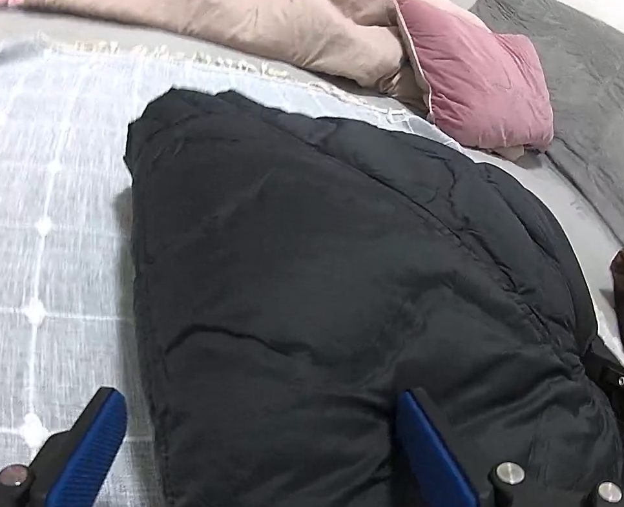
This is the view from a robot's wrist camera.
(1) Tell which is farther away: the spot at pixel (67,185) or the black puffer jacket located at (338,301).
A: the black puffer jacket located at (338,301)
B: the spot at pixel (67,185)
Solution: B
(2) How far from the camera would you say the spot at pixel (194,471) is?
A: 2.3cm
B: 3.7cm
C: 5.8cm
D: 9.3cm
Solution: D
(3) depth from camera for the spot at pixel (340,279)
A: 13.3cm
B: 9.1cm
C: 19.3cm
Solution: A
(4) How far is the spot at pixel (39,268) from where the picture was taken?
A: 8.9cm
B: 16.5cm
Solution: B
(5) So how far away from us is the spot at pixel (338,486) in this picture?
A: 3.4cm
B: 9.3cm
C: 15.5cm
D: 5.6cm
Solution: B
